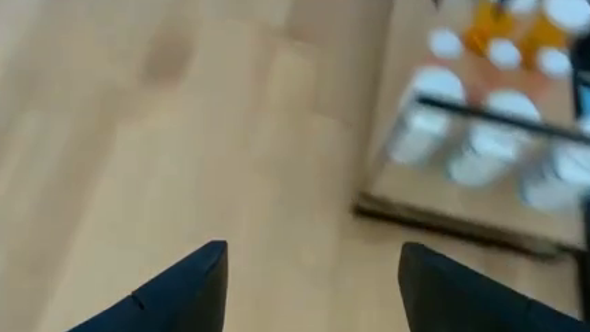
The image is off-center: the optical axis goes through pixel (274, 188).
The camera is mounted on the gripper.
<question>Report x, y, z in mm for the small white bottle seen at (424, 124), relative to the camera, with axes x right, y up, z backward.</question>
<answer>(119, 50, -350)</answer>
